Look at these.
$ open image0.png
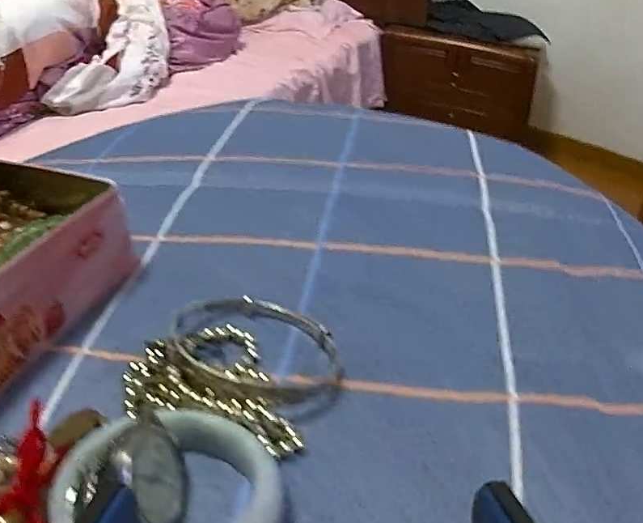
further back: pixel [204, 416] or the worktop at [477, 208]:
the worktop at [477, 208]
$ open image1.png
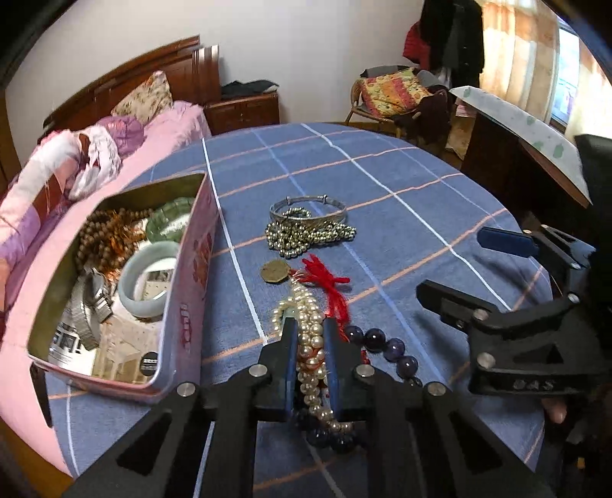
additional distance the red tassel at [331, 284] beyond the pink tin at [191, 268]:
2.3 centimetres
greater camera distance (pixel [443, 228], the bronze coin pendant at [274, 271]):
pixel [443, 228]
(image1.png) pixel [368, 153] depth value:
30.9 centimetres
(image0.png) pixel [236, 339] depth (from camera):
20.4 centimetres
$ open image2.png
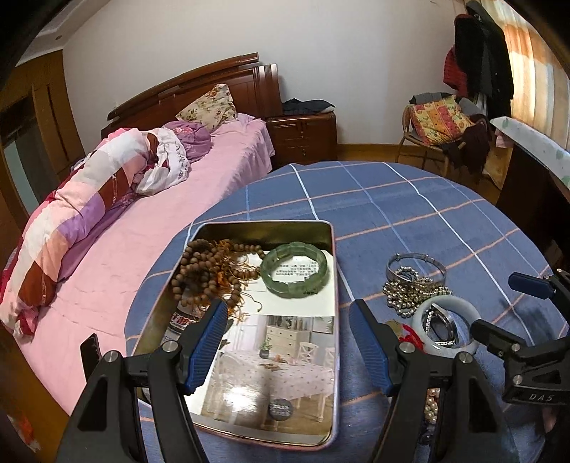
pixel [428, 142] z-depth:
103.6 centimetres
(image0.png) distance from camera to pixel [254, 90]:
101.2 centimetres
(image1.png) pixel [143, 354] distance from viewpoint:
12.7 centimetres
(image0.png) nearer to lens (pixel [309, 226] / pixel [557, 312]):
pixel [557, 312]
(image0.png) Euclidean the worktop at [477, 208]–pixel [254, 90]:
83.2 centimetres
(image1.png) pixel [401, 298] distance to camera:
16.5 centimetres
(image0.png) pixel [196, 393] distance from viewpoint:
17.1 centimetres
